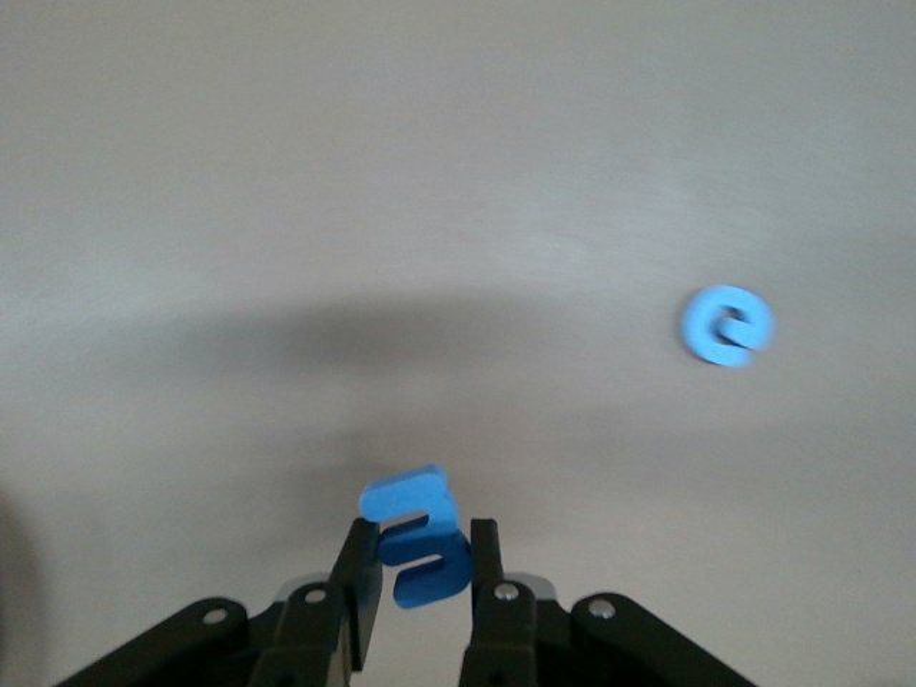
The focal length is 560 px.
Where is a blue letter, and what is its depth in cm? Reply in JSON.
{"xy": [414, 537], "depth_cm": 14.9}
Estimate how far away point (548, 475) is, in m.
0.238
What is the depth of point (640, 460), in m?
0.235
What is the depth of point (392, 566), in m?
0.150
